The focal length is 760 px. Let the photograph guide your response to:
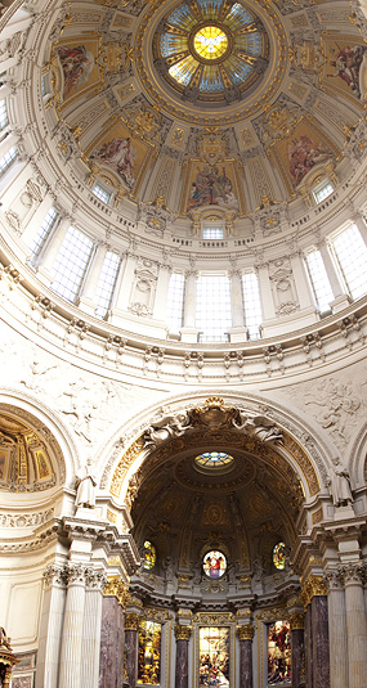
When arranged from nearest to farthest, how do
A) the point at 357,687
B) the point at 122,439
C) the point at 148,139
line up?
the point at 357,687 → the point at 122,439 → the point at 148,139

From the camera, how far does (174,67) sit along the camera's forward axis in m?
34.5

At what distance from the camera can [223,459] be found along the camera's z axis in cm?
3632

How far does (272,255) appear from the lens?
112ft

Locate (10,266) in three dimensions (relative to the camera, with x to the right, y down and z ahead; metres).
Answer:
(-6.08, -2.75, 27.06)

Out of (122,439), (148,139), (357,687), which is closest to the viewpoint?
(357,687)

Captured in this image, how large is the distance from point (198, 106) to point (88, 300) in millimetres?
11138

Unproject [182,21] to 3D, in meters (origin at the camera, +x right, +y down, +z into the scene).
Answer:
(-0.06, -14.33, 33.05)

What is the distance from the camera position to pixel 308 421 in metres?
29.1

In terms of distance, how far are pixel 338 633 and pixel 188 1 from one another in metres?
25.9

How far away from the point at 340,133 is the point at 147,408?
1423 cm

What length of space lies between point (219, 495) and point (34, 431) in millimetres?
12798

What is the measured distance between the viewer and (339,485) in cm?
2703

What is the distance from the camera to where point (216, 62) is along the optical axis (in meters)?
34.5

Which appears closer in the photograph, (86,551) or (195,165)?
(86,551)

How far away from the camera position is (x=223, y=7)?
32.6m

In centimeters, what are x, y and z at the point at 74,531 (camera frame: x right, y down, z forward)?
(-374, 643, 2680)

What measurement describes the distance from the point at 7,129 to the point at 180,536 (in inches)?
833

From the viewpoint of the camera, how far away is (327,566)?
26.5 meters

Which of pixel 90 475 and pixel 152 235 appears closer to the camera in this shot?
pixel 90 475

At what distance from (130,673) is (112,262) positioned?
17245 mm

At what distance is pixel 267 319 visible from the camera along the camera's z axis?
3256 cm
